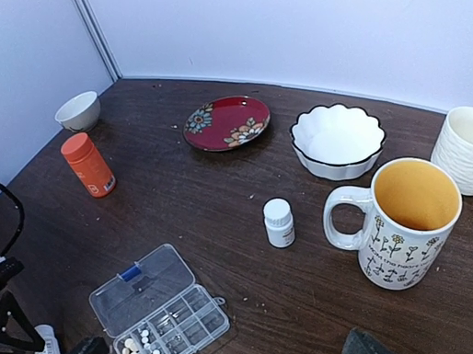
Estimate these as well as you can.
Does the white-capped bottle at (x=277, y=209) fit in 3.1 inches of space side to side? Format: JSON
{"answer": true}
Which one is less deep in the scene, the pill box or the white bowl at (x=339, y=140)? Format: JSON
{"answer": "pill box"}
